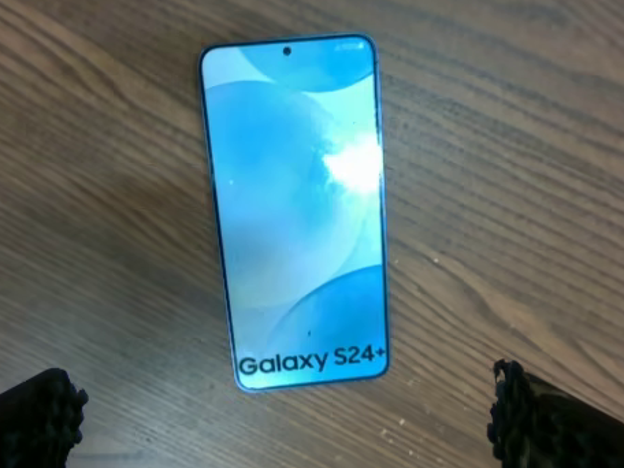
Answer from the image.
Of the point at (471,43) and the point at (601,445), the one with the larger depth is the point at (471,43).
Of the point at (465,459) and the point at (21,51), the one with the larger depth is the point at (465,459).
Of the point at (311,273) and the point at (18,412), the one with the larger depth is the point at (311,273).
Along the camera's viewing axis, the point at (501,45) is 0.203 m out.
